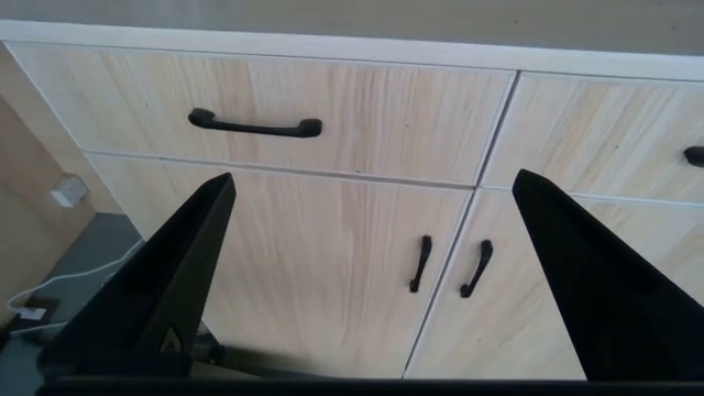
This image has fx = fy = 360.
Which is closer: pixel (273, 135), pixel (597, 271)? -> pixel (597, 271)
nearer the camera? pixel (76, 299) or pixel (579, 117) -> pixel (579, 117)
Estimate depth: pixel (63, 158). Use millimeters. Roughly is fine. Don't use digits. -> one thousand one hundred seventy-nine millimetres
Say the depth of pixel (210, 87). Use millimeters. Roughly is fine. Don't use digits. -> three hundred forty millimetres
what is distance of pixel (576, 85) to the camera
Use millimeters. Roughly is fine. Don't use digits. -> three hundred thirteen millimetres
